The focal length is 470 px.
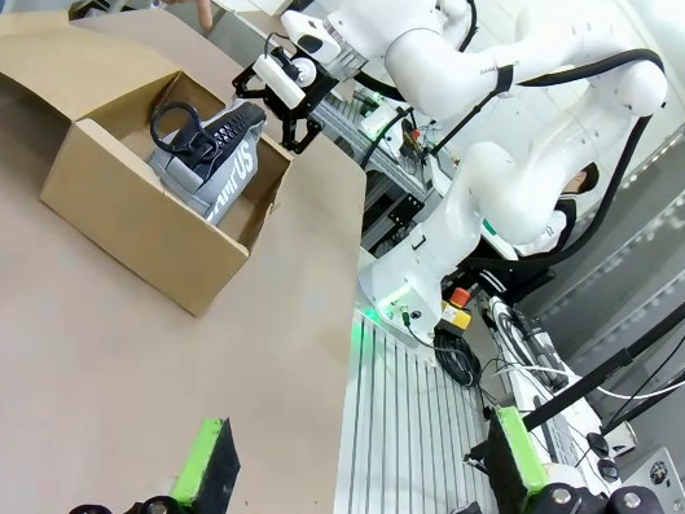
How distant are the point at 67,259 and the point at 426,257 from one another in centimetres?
67.5

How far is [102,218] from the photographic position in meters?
0.36

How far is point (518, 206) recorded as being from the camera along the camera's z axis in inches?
30.41

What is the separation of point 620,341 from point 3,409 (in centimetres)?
345.6

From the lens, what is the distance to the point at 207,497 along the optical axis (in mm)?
104

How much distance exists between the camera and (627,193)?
3.60 m

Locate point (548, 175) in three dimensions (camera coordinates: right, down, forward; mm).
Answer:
(359, -145, 760)

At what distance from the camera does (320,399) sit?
0.45 metres

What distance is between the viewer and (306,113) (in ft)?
2.14

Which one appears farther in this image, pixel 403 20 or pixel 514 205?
pixel 514 205

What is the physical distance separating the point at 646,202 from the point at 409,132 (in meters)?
2.49

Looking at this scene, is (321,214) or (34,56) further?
(321,214)

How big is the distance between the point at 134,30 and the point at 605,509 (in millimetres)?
873

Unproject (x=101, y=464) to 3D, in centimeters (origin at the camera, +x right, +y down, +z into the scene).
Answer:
(-15.5, 13.3, 25.5)

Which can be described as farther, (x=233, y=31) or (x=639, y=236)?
(x=639, y=236)

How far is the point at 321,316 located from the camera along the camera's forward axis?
544 millimetres

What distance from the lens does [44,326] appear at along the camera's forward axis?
28.7cm
